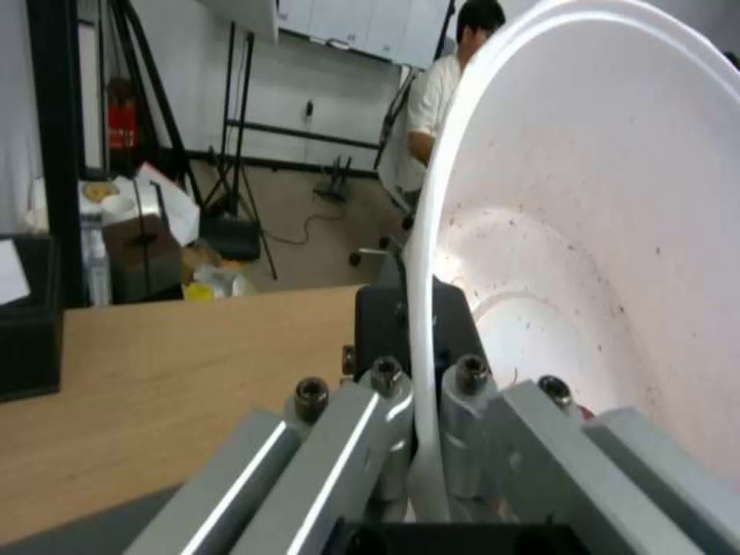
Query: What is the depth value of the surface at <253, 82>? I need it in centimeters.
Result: 272.9
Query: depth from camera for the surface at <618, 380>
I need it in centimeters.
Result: 22.2
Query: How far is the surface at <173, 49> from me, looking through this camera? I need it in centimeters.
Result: 240.4
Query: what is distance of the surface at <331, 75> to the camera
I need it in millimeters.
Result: 3000
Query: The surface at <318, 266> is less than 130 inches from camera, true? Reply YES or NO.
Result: YES.
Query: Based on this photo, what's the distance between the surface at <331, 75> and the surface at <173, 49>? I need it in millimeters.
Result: 1137
